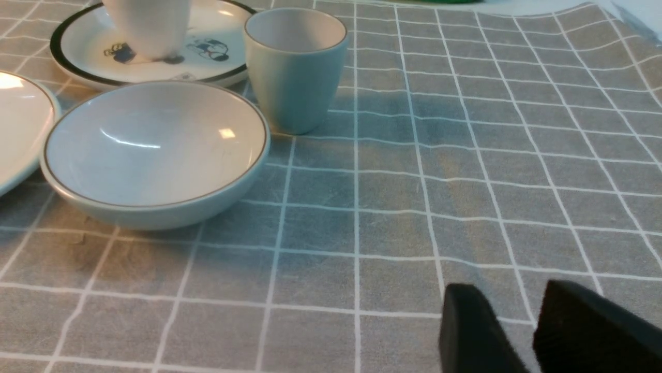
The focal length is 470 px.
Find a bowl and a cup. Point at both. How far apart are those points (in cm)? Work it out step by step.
Bowl: at (155, 153), depth ≈ 32.9 cm
Cup: at (295, 38), depth ≈ 36.1 cm
Gap in the image plane ≈ 13.2 cm
Depth gap = 36.1 − 32.9 = 3.2 cm
Total distance = √(gap in the image plane² + depth gap²) = √(13.2² + 3.2²) = 13.6 cm
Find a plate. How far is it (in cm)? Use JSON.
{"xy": [95, 57], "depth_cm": 41.7}
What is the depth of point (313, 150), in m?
0.358
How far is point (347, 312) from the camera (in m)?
0.258
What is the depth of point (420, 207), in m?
0.322
